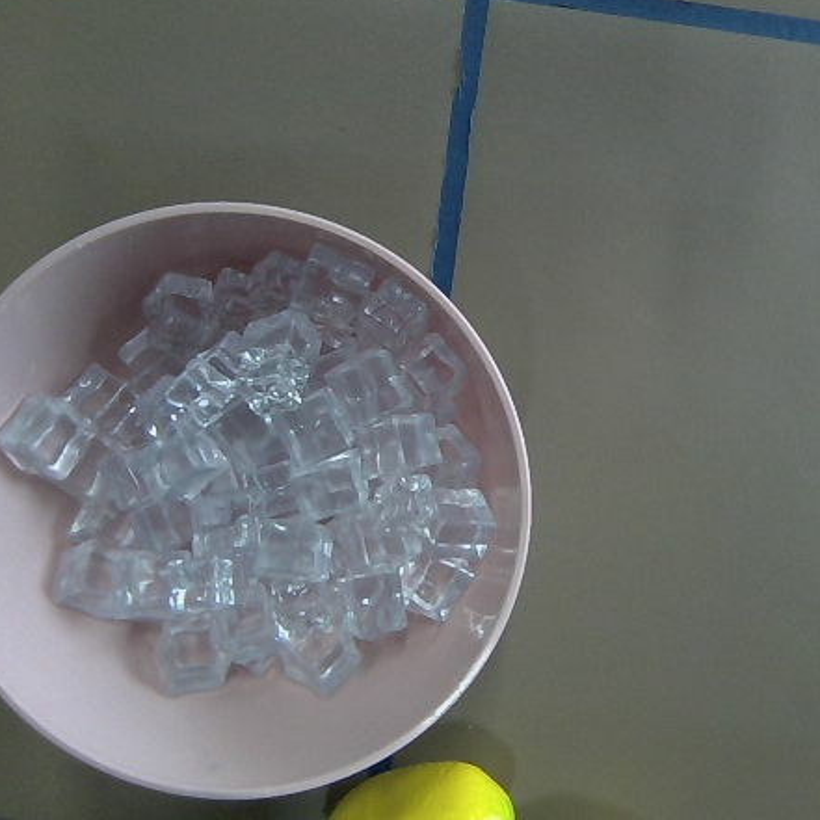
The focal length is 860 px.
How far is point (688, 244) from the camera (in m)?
0.381
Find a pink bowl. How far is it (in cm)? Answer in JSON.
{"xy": [264, 737], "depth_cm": 32.2}
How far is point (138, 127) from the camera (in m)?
0.371
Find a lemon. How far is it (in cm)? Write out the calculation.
Position in the image: (437, 791)
Opposite edges: (350, 790), (504, 790)
Apparent size = 504 - 350 = 154 px
True size ≈ 6.7 cm
Depth = focal length × true size / apparent size = 860 × 6.7 / 154 = 37.4 cm
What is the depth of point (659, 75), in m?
0.376
